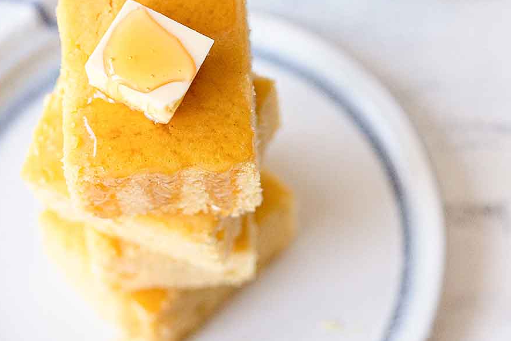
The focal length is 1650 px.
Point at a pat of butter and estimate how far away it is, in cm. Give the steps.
Location: (146, 60)
Edge pixels: (86, 64), (205, 57)
Size in the image = sqrt((205 - 86)^2 + (64 - 57)^2) = 119 px
Actual size: about 3.1 cm
Distance = focal length * actual size / size in the image = 1650 * 3.1 / 119 = 43.0 cm
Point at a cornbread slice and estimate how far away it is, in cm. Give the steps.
Location: (152, 229)
Edge pixels: (24, 169), (243, 221)
Size in the image = sqrt((243 - 24)^2 + (221 - 169)^2) = 225 px
Actual size: about 6.5 cm
Distance = focal length * actual size / size in the image = 1650 * 6.5 / 225 = 47.7 cm
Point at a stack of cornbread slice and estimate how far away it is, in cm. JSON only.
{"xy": [160, 172], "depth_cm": 43.3}
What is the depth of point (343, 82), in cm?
54.5
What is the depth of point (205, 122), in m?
0.44
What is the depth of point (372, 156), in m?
0.54
